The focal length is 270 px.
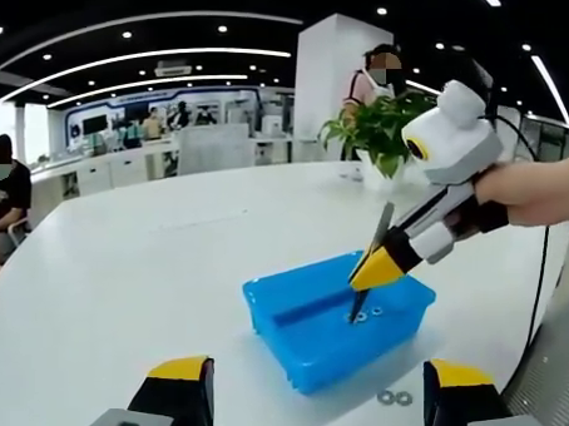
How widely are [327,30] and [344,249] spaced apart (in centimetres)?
320.1

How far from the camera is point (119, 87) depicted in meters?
4.040

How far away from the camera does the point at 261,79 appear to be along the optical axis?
15.299 feet

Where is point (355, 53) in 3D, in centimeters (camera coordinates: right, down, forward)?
(77.5, -194.6, 268.7)

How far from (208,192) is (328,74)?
2.596 meters

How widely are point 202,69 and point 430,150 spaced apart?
530.0 cm

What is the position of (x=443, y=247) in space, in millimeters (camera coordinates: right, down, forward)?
(123, 26, 178)

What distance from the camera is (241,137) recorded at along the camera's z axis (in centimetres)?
178.9

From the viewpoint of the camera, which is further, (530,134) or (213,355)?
(530,134)

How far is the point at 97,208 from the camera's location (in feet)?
2.304

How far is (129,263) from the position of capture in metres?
0.399

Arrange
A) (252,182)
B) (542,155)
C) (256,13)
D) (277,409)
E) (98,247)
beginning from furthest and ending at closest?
(542,155), (256,13), (252,182), (98,247), (277,409)

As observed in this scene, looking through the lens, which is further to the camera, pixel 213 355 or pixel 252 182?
pixel 252 182

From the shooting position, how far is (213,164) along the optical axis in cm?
172.0

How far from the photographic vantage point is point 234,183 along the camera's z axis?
2.944 ft

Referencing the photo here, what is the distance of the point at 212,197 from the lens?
75.1 cm

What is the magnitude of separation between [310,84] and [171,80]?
294.2 centimetres

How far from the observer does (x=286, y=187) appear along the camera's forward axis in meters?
0.838

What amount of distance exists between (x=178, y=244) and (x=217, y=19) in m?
3.937

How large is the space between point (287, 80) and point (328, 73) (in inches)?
89.27

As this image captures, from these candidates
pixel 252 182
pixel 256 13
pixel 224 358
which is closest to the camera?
pixel 224 358

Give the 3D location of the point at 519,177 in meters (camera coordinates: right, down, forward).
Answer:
(0.179, -0.033, 0.144)

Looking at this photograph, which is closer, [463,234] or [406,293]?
[463,234]
